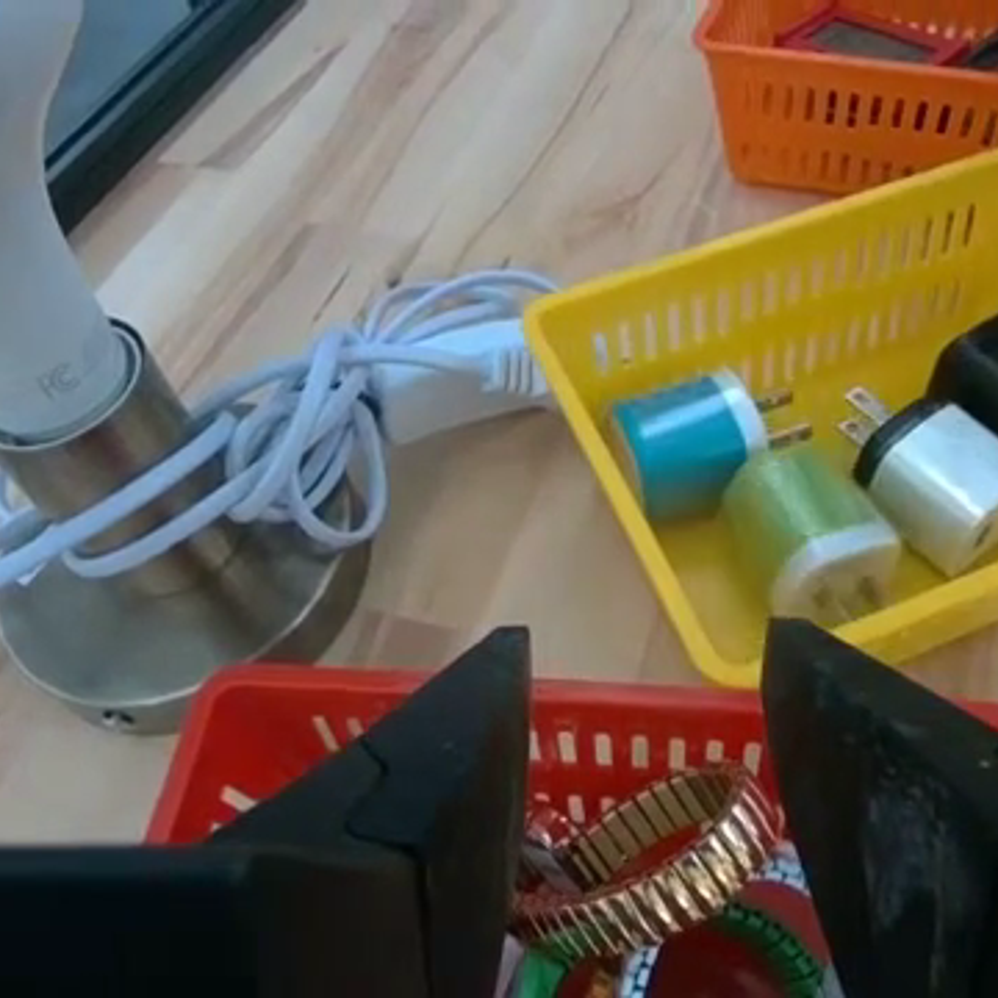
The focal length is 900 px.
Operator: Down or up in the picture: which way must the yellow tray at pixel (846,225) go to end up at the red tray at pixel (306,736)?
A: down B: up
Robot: A
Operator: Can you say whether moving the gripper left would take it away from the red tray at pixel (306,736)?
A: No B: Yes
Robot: A
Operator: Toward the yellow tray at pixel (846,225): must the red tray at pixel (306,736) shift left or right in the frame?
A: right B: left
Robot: A
